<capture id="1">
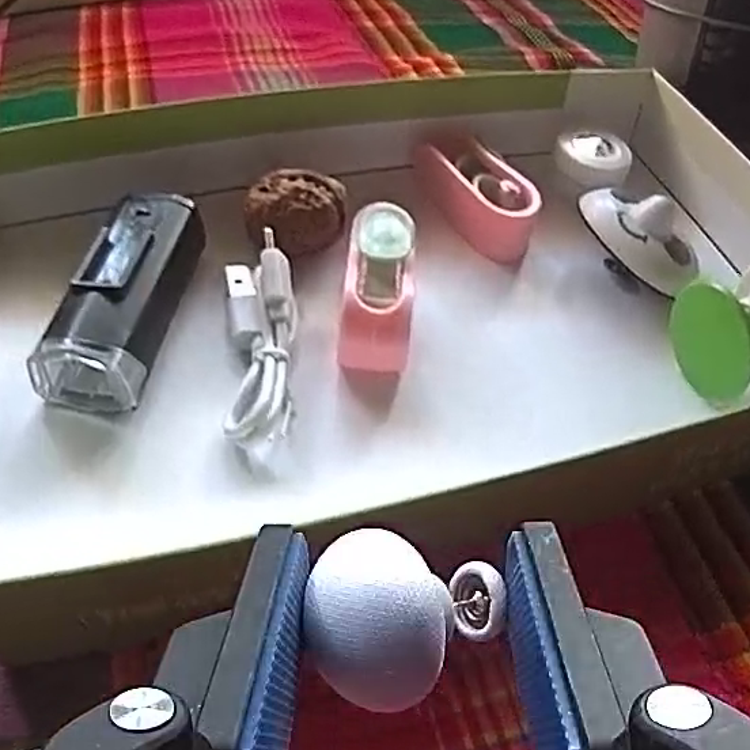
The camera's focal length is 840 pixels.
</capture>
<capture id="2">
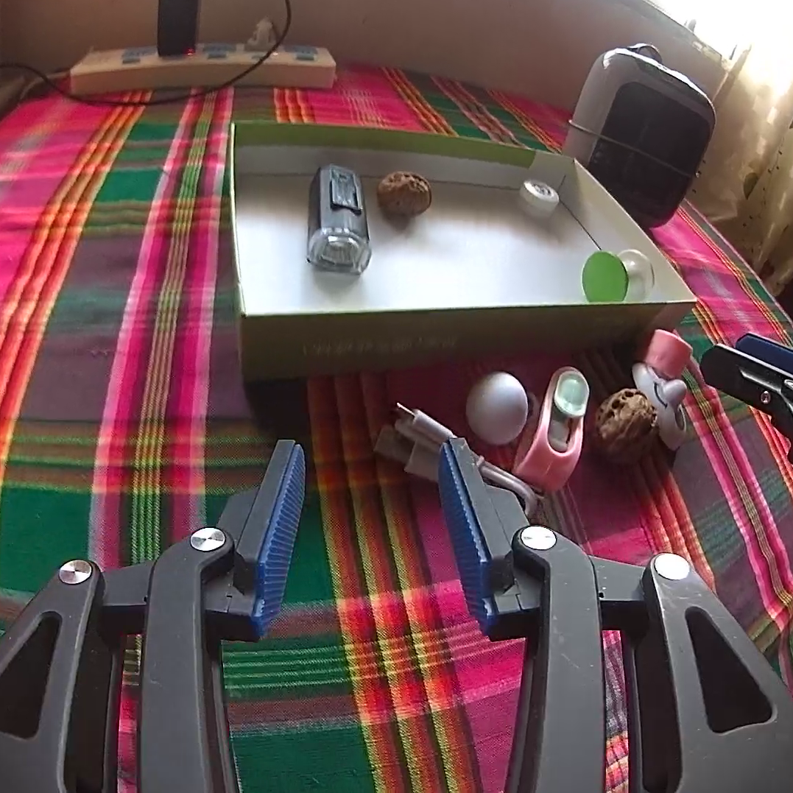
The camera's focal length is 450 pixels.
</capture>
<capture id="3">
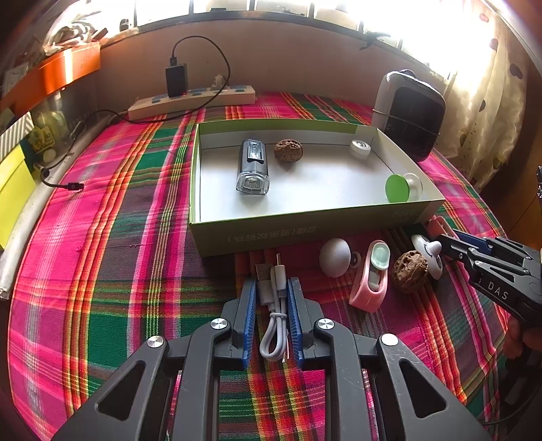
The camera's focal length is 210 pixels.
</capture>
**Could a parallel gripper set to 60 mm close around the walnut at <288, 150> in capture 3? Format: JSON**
{"value": true}

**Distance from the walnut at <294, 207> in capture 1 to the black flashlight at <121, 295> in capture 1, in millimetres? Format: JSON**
{"value_mm": 56}

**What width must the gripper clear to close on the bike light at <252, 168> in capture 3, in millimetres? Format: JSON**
{"value_mm": 25}

